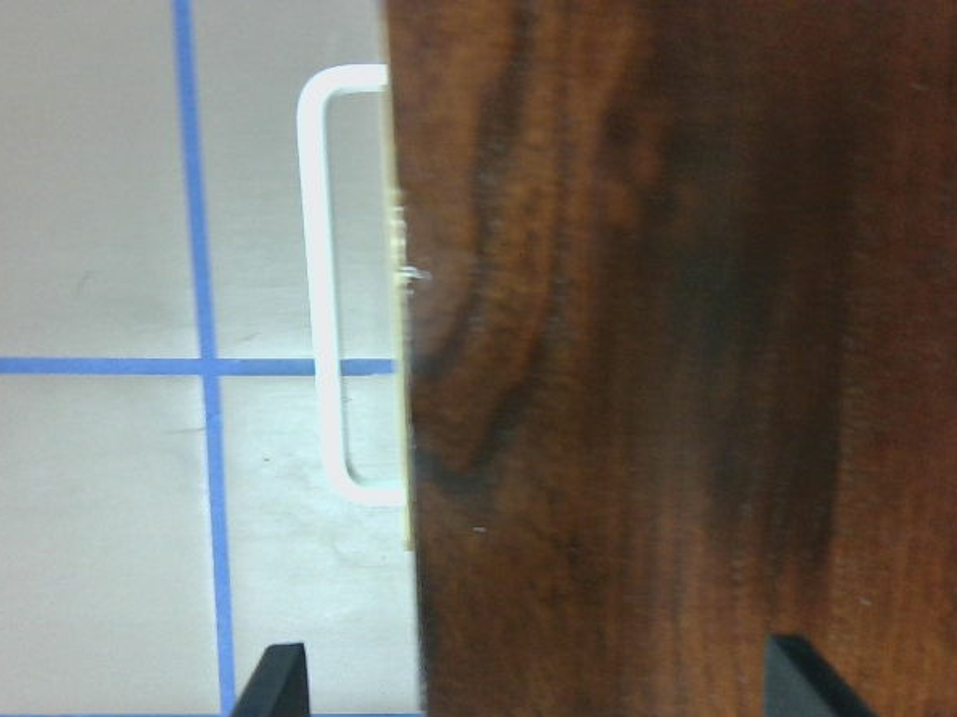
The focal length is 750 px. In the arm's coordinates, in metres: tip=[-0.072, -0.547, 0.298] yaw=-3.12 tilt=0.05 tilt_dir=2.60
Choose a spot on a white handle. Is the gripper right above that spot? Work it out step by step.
White handle: at (351, 79)
Where the gripper would land: (498, 518)
Error right in the picture ≈ -0.067 m
Error up in the picture ≈ 0.195 m
Picture right, in the arm's axes = (cos(yaw), sin(yaw)) = (cos(-3.12), sin(-3.12)) = (-1.000, -0.022)
Picture up, in the arm's axes = (-sin(yaw), cos(yaw)) = (0.022, -1.000)
Move = error right * picture right + error up * picture up = -0.067 * (-1.000, -0.022) + 0.195 * (0.022, -1.000) = (0.071, -0.194) m
Goal = tip + move = (-0.072, -0.547) + (0.071, -0.194) = (-0.001, -0.741) m
Length of the move = sqrt(0.071^2 + (-0.194)^2) = 0.207 m
Lined up (within 0.02 m)? 0.207 >= 0.02, so no
